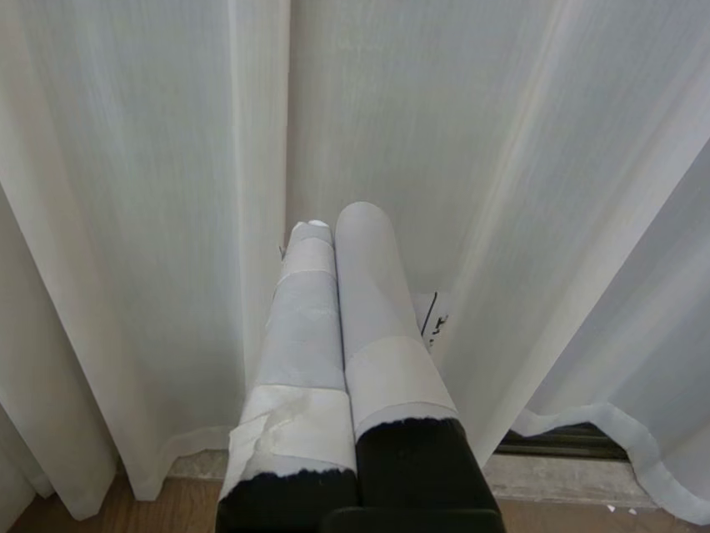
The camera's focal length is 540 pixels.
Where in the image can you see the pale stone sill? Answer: (554, 475)
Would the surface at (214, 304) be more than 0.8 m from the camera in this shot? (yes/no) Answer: No
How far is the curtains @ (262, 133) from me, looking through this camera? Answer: 0.402 m or so.
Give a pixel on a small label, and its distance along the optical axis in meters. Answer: (433, 316), 0.619 m
